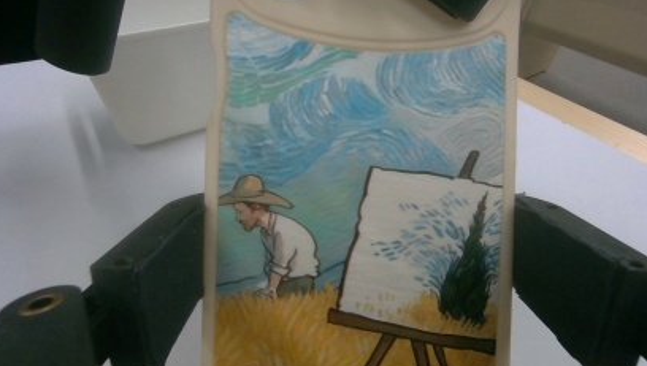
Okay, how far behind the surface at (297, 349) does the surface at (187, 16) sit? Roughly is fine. 25 cm.
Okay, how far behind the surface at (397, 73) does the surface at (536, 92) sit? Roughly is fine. 35 cm.
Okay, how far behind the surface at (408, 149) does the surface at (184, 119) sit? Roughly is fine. 21 cm.
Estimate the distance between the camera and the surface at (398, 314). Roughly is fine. 8 cm.
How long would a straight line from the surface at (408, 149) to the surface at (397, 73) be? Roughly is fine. 2 cm.
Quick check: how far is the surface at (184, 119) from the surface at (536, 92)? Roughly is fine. 41 cm.
